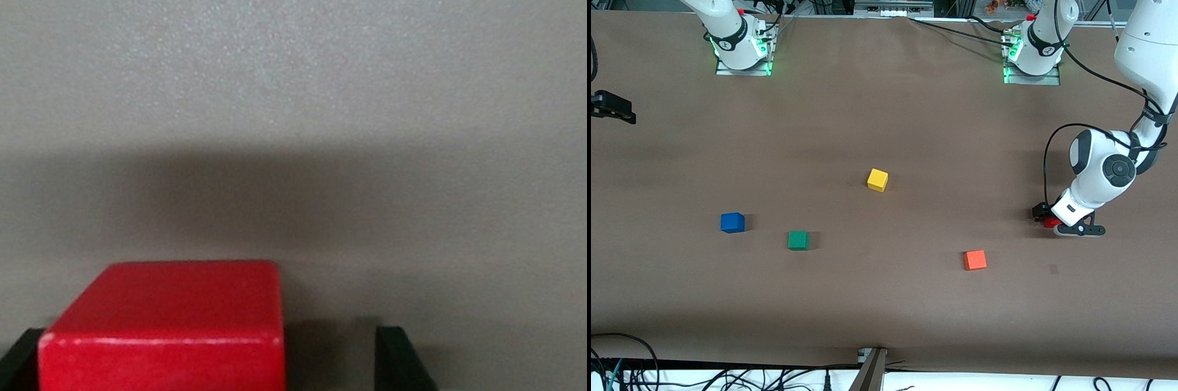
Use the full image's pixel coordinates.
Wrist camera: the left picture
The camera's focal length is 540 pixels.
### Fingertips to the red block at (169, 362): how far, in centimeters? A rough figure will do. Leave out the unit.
6

